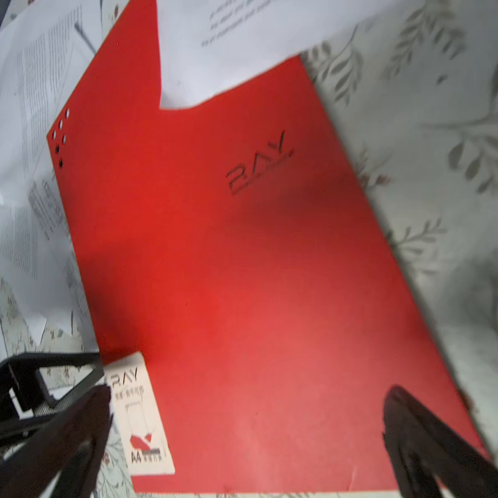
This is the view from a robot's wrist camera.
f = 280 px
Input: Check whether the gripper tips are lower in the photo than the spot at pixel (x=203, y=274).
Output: yes
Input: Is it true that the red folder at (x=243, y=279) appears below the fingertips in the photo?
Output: no
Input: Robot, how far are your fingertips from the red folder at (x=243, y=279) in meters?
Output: 0.075 meters
